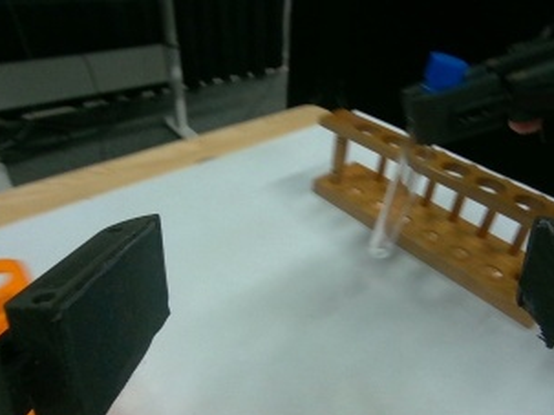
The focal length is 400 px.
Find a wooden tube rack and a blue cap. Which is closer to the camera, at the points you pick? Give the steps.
Wooden tube rack: at (478, 258), depth ≈ 33.8 cm
Blue cap: at (447, 68), depth ≈ 18.1 cm
Depths: 18.1 < 33.8
Closer to the camera: blue cap
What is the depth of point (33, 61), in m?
1.401
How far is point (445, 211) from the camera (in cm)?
39.0
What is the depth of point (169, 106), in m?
2.104
